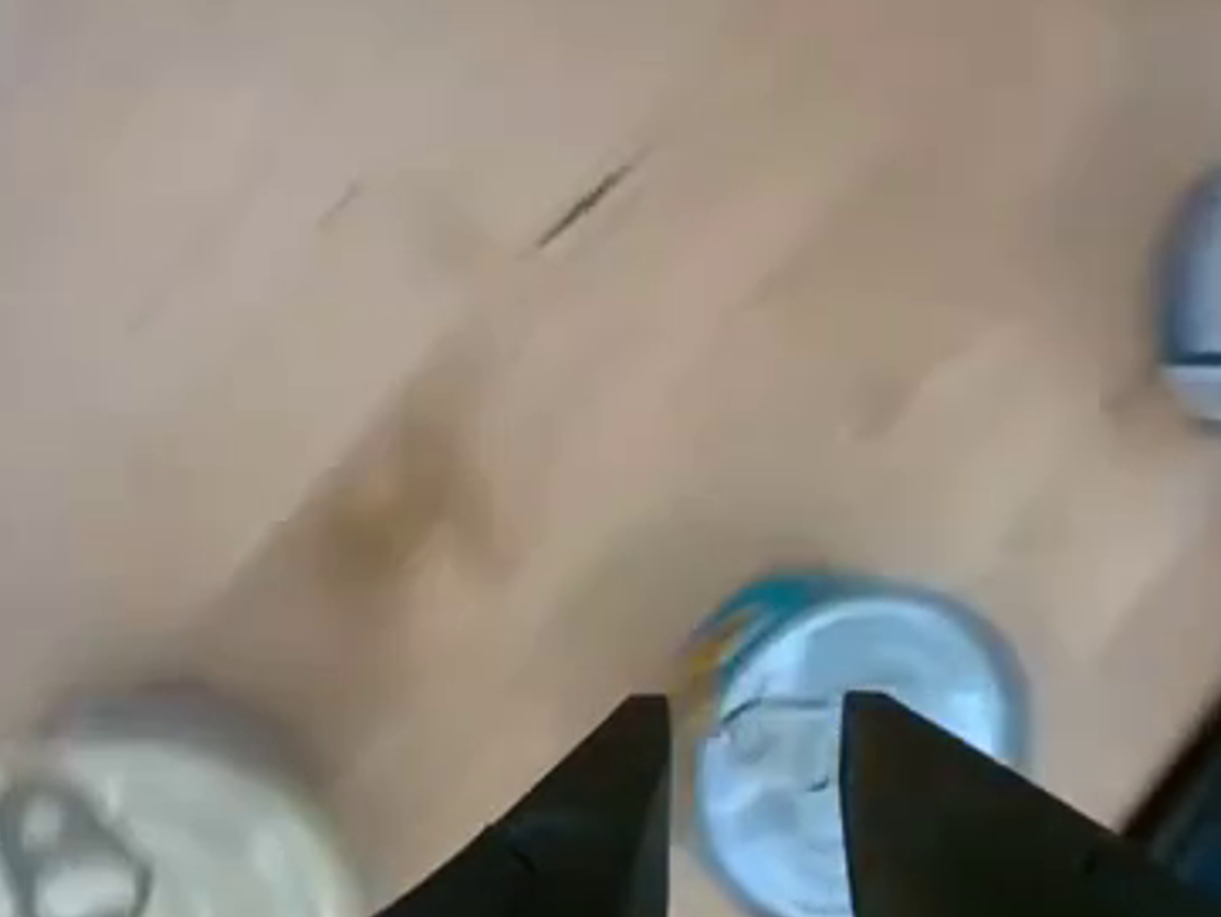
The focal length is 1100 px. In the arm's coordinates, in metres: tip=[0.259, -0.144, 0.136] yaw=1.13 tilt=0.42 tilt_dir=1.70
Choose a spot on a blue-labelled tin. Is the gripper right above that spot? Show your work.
Blue-labelled tin: pixel (810, 637)
Going straight down, the gripper lands at: (442, 556)
Gap right in the image ≈ 0.075 m
Gap up in the image ≈ -0.018 m
Image right, in the arm's axes = (cos(yaw), sin(yaw)) = (cos(1.13), sin(1.13)) = (0.427, 0.904)
Image up, in the arm's axes = (-sin(yaw), cos(yaw)) = (-0.904, 0.427)
Move = gap right · image right + gap up · image up = 0.075 · (0.427, 0.904) + (-0.018) · (-0.904, 0.427) = (0.048, 0.060) m
Goal = tip + move = (0.259, -0.144) + (0.048, 0.060) = (0.307, -0.084) m
Distance to move = √(0.048² + 0.060²) = 0.077 m
Lined up (within 0.02 m)? 0.077 ≥ 0.02, so no
